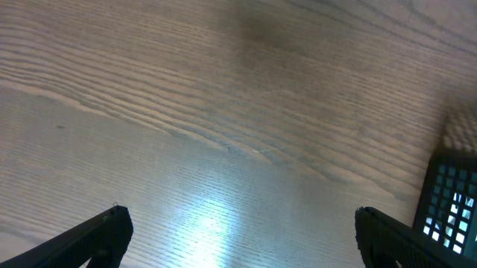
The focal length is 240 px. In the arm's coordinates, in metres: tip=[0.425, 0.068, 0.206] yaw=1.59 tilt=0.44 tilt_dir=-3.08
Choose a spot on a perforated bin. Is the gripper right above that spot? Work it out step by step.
Perforated bin: at (444, 218)
Going straight down, the gripper lands at: (243, 158)
Gap right in the picture ≈ 0.232 m
Gap up in the picture ≈ -0.063 m
Picture right, in the arm's axes = (cos(yaw), sin(yaw)) = (cos(1.59), sin(1.59)) = (-0.019, 1.000)
Picture up, in the arm's axes = (-sin(yaw), cos(yaw)) = (-1.000, -0.019)
Move = gap right * picture right + gap up * picture up = 0.232 * (-0.019, 1.000) + (-0.063) * (-1.000, -0.019) = (0.059, 0.233) m
Goal = tip + move = (0.425, 0.068) + (0.059, 0.233) = (0.484, 0.301) m
Length of the move = sqrt(0.059^2 + 0.233^2) = 0.240 m
Lined up (within 0.02 m)? 0.240 >= 0.02, so no
